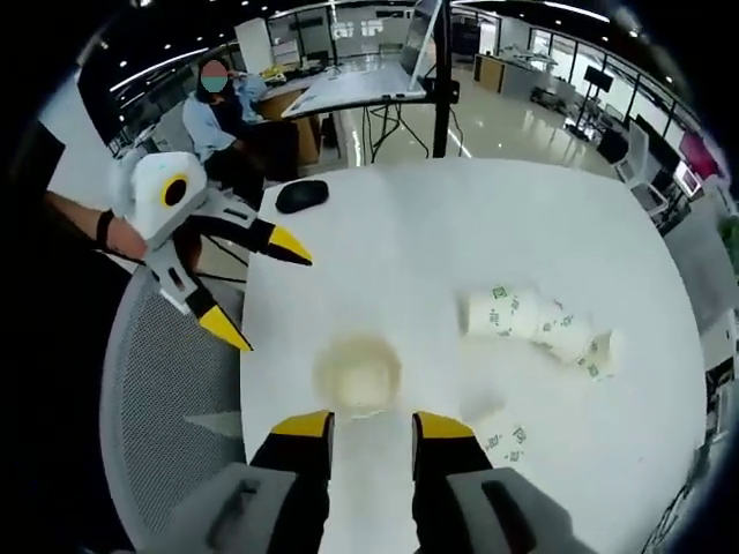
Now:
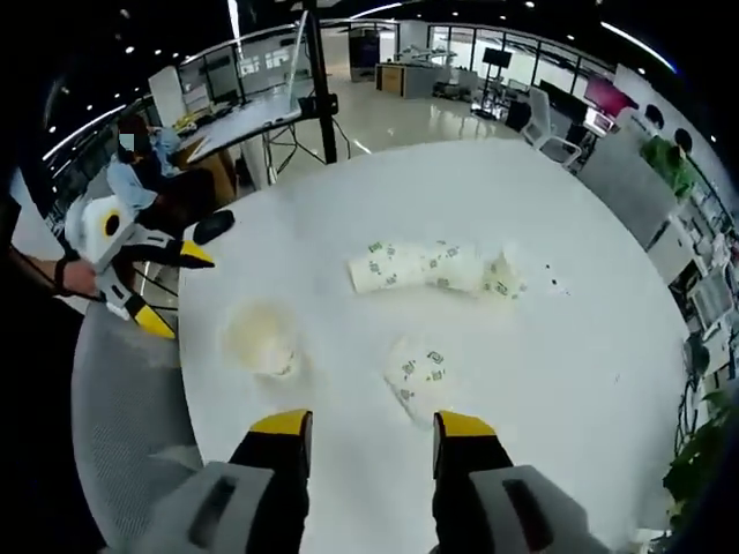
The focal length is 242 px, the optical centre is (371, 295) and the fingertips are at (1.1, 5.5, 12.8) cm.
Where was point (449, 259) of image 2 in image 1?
[563, 327]
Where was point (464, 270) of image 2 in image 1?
[570, 342]
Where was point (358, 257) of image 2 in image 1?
[479, 299]
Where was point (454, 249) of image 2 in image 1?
[569, 318]
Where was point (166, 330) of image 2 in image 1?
[235, 336]
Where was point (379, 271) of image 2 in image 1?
[497, 322]
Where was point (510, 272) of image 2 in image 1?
[608, 358]
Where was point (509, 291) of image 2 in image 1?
[599, 374]
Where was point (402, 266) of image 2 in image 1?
[519, 321]
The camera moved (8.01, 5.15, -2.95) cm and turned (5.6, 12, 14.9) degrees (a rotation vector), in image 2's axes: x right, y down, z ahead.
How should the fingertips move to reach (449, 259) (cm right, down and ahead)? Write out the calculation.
Match in image 1: (563, 327)
Lens distortion: too large to triangulate
Estimated depth: about 27.7 cm
Right of the camera: about 9.4 cm
Down from the camera: about -4.4 cm
From the fingertips = (right, down, depth) - fingertips = (9.4, -4.4, 27.7) - (1.1, 5.5, 12.8) = (8.3, -9.9, 14.9) cm
Between the fingers? no
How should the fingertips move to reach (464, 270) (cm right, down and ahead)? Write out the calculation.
Match in image 1: (570, 342)
Lens distortion: large, but it mostly cancels out here
With the camera's turn undone = (570, 342) rotated by (-5.6, -12, -14.9) degrees = (506, 318)
Shift in y = 318 - 270 = 48 px
Pixels from centre = 318 - 295 = 23 px
Depth = (focal length * move down - pixels from centre * move ahead) / shift = (242 * 5.15 - 23 * (-2.95)) / 48 = (1246.3 - (-67.85)) / 48 = 1314.15 / 48 = 27.4 cm
Right of the camera: about 11.3 cm
Down from the camera: about -3.0 cm
From the fingertips = (right, down, depth) - fingertips = (11.3, -3.0, 27.4) - (1.1, 5.5, 12.8) = (10.2, -8.5, 14.6) cm
Between the fingers? no
